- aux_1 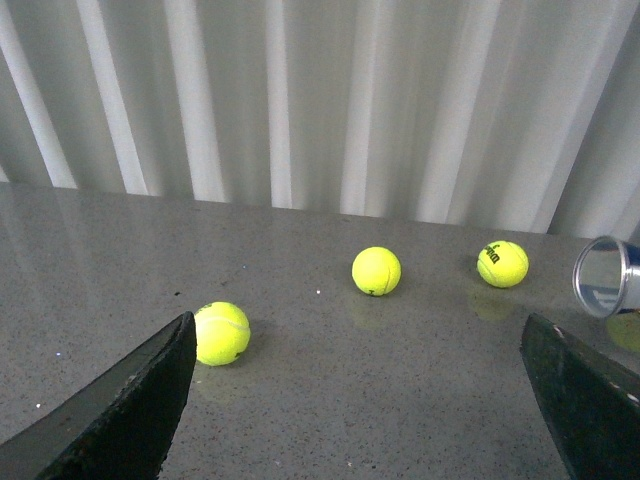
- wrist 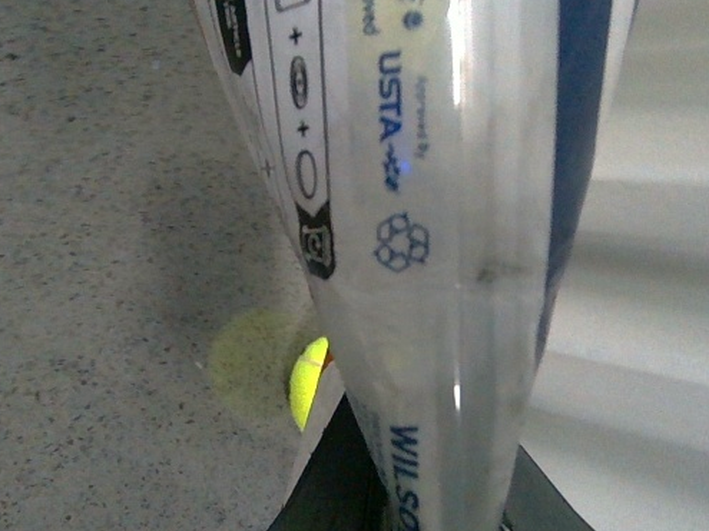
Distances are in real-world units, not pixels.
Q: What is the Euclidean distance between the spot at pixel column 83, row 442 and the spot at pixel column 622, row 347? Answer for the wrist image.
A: About 37.1 cm
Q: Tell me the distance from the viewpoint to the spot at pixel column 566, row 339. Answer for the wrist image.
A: About 45.5 cm
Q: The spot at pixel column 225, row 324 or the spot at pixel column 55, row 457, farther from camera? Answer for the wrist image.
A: The spot at pixel column 225, row 324
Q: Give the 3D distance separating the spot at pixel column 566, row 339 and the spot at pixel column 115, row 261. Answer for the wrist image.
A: About 35.6 cm
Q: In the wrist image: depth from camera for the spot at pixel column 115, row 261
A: About 22.1 cm
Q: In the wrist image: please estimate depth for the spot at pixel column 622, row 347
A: About 43.0 cm
